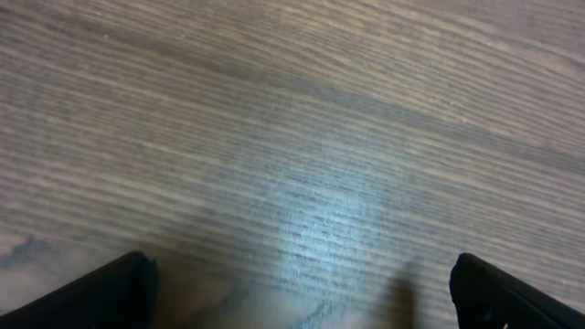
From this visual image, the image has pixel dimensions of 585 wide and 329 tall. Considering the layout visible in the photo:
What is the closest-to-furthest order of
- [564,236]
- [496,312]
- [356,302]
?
[496,312]
[356,302]
[564,236]

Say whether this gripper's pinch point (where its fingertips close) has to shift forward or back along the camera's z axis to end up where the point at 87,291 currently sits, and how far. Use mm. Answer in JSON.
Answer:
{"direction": "back", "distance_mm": 29}

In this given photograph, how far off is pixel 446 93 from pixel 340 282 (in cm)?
10.8

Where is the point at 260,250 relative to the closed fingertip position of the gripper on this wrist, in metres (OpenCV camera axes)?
(-0.011, -0.002, 0.015)

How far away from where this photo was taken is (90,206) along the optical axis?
106 mm

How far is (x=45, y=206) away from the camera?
0.104m

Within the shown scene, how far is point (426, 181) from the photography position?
0.430ft

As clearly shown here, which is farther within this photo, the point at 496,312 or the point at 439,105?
the point at 439,105

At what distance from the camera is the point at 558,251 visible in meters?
0.129

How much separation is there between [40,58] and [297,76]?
0.355ft

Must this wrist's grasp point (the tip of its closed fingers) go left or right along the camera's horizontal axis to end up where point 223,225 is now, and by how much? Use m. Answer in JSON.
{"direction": "left", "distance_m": 0.025}

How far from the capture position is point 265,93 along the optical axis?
133 millimetres

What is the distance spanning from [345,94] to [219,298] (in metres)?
0.101

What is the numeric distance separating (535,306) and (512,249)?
0.254 ft

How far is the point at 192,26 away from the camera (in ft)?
0.458

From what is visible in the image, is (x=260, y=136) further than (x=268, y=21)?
No

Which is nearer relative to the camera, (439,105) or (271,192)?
(271,192)

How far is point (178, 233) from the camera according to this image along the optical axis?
108mm

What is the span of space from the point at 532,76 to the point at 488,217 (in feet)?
0.312

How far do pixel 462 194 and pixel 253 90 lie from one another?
104 mm

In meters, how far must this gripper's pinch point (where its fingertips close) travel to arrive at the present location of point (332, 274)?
0.023

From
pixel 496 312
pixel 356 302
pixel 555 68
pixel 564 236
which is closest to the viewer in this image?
pixel 496 312

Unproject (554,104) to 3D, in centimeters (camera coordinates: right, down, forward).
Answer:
(14.3, -3.3, 16.0)

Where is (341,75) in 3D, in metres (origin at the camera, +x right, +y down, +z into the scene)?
(0.023, -0.044, 0.144)

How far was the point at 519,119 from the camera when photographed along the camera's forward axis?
15.3 cm

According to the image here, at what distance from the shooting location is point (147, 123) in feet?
0.393

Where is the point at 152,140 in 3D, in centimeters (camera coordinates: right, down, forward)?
(-5.6, -1.0, 11.8)
